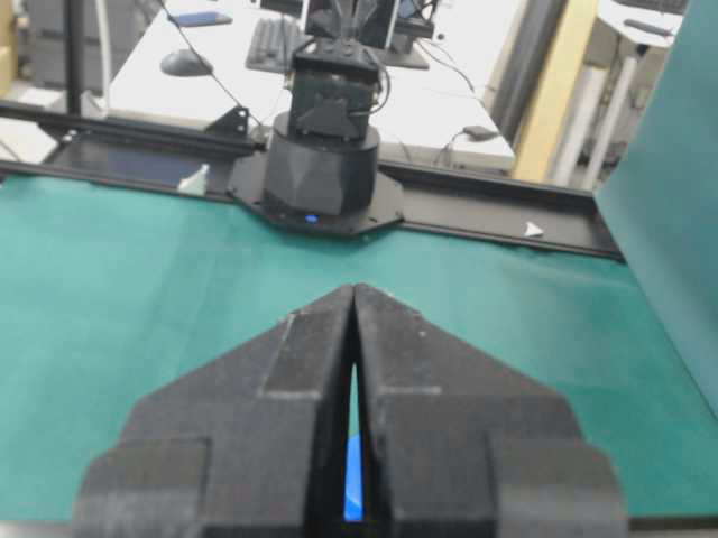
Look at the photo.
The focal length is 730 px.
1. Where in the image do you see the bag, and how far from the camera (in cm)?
Not in the image.
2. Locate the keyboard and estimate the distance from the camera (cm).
(269, 39), 150.8 centimeters
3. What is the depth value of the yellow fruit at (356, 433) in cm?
Can't see any yellow fruit.
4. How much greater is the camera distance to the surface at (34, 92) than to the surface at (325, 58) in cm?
187.9 centimeters.
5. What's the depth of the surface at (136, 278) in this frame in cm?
66.8 centimeters.
